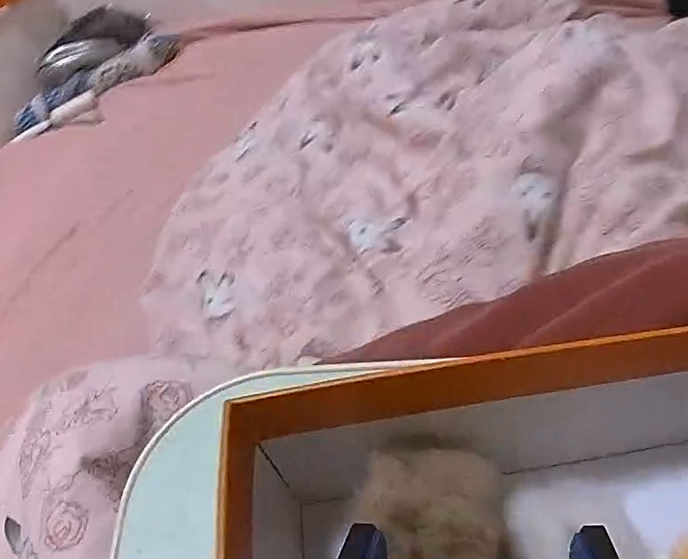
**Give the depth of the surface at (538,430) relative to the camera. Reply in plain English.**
Looks like 14.7 centimeters.

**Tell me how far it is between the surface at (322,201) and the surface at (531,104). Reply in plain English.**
They're about 24.1 centimeters apart.

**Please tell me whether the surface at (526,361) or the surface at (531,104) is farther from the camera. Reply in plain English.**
It's the surface at (531,104).

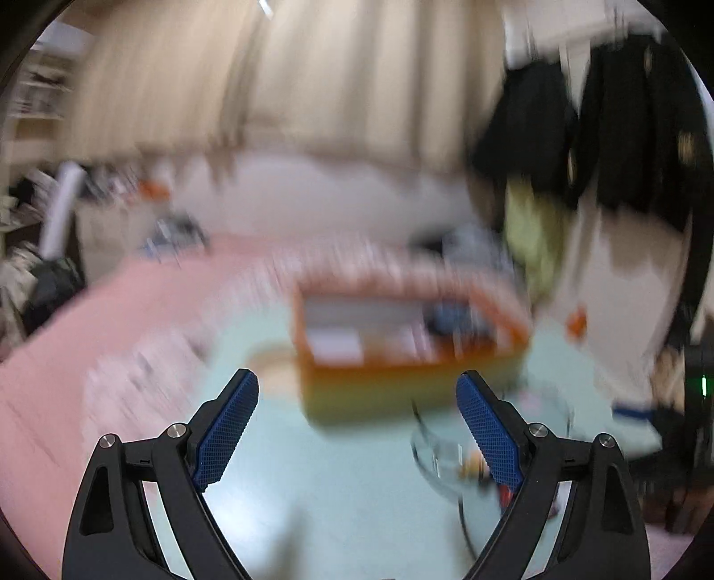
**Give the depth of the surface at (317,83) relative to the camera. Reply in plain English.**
Looks like 104.5 centimeters.

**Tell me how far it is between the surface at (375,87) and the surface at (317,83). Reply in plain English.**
They're about 29.1 centimeters apart.

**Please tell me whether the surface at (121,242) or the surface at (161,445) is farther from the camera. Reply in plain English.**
It's the surface at (121,242).

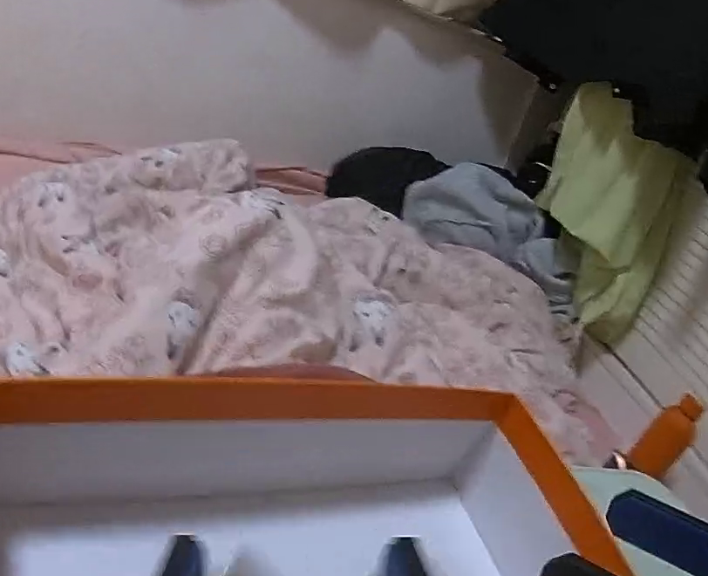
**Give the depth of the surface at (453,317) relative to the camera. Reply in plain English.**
Looks like 78.5 centimeters.

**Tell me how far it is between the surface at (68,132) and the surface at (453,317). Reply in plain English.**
They're about 97.5 centimeters apart.

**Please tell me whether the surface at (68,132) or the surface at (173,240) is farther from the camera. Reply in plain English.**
It's the surface at (68,132).

